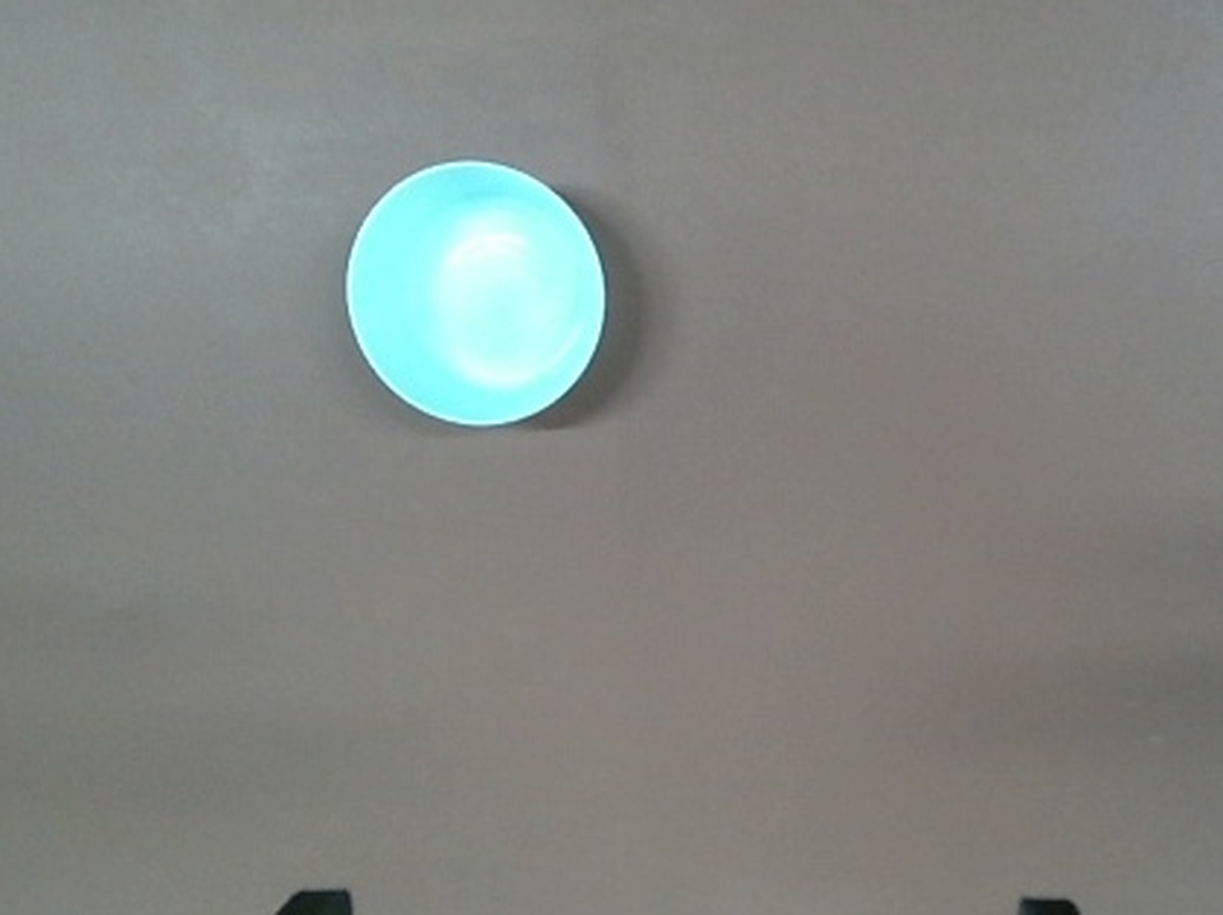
A gripper closing on the blue bowl needs an opening of about 4.7 in.
